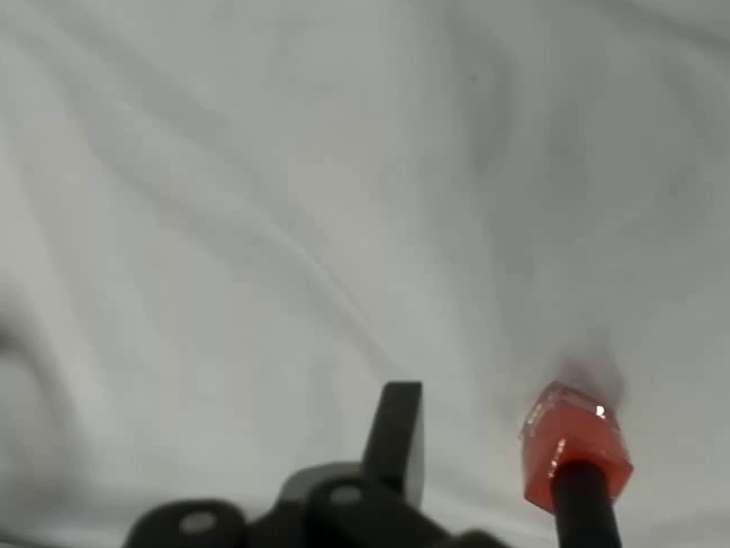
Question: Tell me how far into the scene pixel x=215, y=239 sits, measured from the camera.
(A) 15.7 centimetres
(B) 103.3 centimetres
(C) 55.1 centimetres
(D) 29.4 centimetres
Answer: (D)

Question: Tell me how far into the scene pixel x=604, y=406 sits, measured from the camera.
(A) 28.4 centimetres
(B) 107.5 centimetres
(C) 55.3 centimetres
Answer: (A)

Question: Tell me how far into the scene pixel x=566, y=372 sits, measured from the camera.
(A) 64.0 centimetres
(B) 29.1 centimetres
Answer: (B)

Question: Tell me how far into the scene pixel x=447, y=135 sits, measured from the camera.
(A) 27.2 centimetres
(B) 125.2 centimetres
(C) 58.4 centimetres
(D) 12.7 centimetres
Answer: (A)

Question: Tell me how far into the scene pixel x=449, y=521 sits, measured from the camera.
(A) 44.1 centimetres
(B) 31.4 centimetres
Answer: (B)

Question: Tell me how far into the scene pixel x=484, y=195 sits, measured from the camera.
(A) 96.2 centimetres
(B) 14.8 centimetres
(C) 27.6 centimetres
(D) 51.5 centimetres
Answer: (C)

